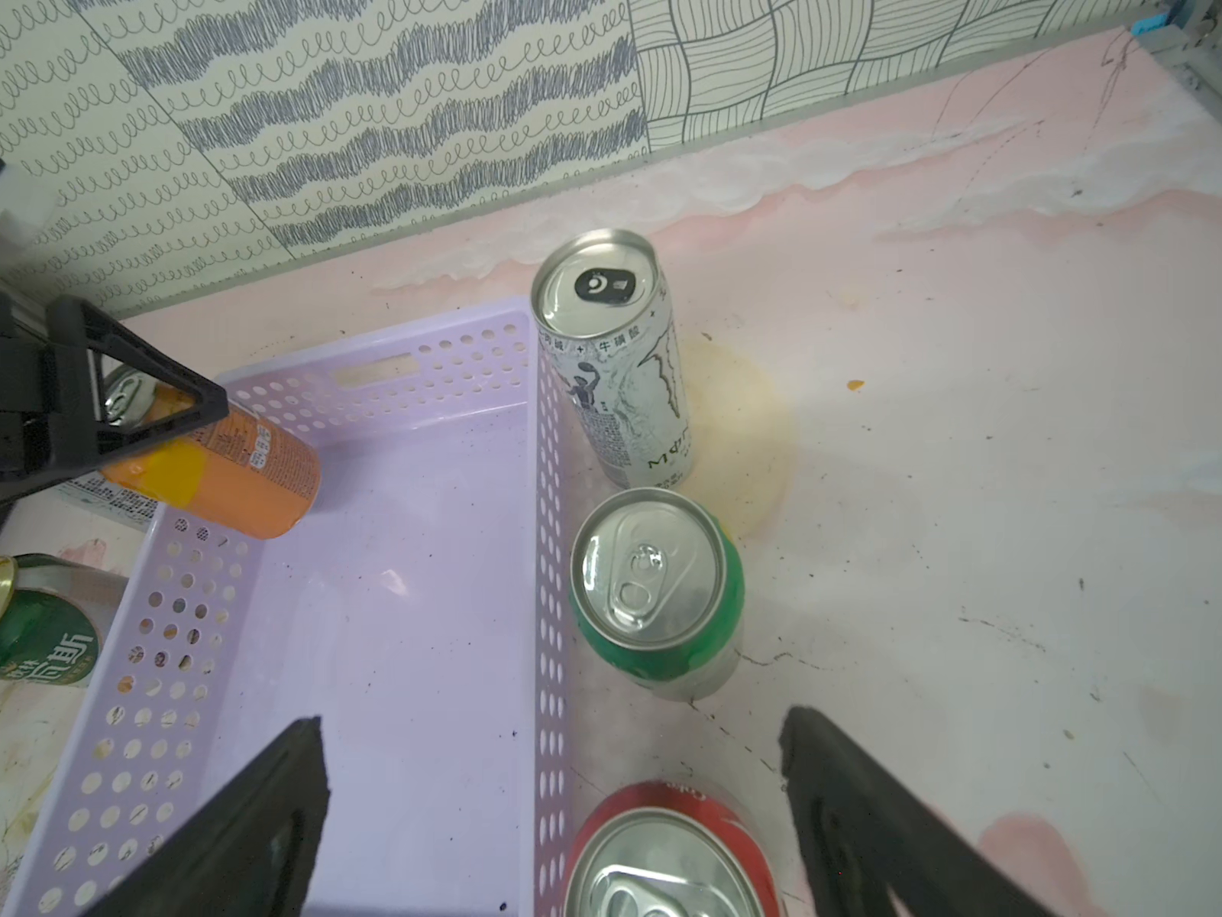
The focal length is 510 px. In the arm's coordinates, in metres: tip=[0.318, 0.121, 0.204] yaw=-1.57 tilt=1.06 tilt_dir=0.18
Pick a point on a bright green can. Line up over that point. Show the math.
Bright green can: at (656, 575)
Where the gripper would land: (669, 781)
Offset right in the image: about 0.015 m (as if seen from straight overhead; perspective puts the point's pixel left of the landing spot)
Offset up in the image: about 0.054 m
Image right, in the arm's axes = (cos(yaw), sin(yaw)) = (cos(-1.57), sin(-1.57)) = (0.001, -1.000)
Image up, in the arm's axes = (-sin(yaw), cos(yaw)) = (1.000, 0.001)
Move = offset right * image right + offset up * image up = 0.015 * (0.001, -1.000) + 0.054 * (1.000, 0.001) = (0.054, -0.015) m
Goal = tip + move = (0.318, 0.121) + (0.054, -0.015) = (0.372, 0.106) m
Distance to move = sqrt(0.054^2 + (-0.015)^2) = 0.056 m
Lined up before moving (within 0.02 m)? 0.056 >= 0.02, so no
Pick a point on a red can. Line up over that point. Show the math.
Red can: at (666, 848)
Where the gripper would land: (669, 781)
Offset right in the image: about 0.010 m
Offset up in the image: about -0.019 m
Image right, in the arm's axes = (cos(yaw), sin(yaw)) = (cos(-1.57), sin(-1.57)) = (0.001, -1.000)
Image up, in the arm's axes = (-sin(yaw), cos(yaw)) = (1.000, 0.001)
Move = offset right * image right + offset up * image up = 0.010 * (0.001, -1.000) + (-0.019) * (1.000, 0.001) = (-0.019, -0.010) m
Goal = tip + move = (0.318, 0.121) + (-0.019, -0.010) = (0.299, 0.111) m
Distance to move = sqrt((-0.019)^2 + (-0.010)^2) = 0.021 m
Lined up before moving (within 0.02 m)? 0.021 >= 0.02, so no
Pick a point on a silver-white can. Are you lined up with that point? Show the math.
Silver-white can: at (599, 288)
Where the gripper would land: (669, 781)
Offset right in the image: about 0.007 m (as if seen from straight overhead; perspective puts the point's pixel left of the landing spot)
Offset up in the image: about 0.154 m
Image right, in the arm's axes = (cos(yaw), sin(yaw)) = (cos(-1.57), sin(-1.57)) = (0.001, -1.000)
Image up, in the arm's axes = (-sin(yaw), cos(yaw)) = (1.000, 0.001)
Move = offset right * image right + offset up * image up = 0.007 * (0.001, -1.000) + 0.154 * (1.000, 0.001) = (0.154, -0.007) m
Goal = tip + move = (0.318, 0.121) + (0.154, -0.007) = (0.472, 0.114) m
Distance to move = sqrt(0.154^2 + (-0.007)^2) = 0.154 m
Lined up (within 0.02 m)? 0.154 >= 0.02, so no
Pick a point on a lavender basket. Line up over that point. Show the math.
Lavender basket: at (386, 622)
Where the gripper would land: (669, 781)
Offset right in the image: about -0.170 m
Offset up in the image: about 0.081 m
Image right, in the arm's axes = (cos(yaw), sin(yaw)) = (cos(-1.57), sin(-1.57)) = (0.001, -1.000)
Image up, in the arm's axes = (-sin(yaw), cos(yaw)) = (1.000, 0.001)
Move = offset right * image right + offset up * image up = -0.170 * (0.001, -1.000) + 0.081 * (1.000, 0.001) = (0.081, 0.170) m
Goal = tip + move = (0.318, 0.121) + (0.081, 0.170) = (0.399, 0.291) m
Distance to move = sqrt(0.081^2 + 0.170^2) = 0.188 m
Lined up before moving (within 0.02 m)? 0.188 >= 0.02, so no
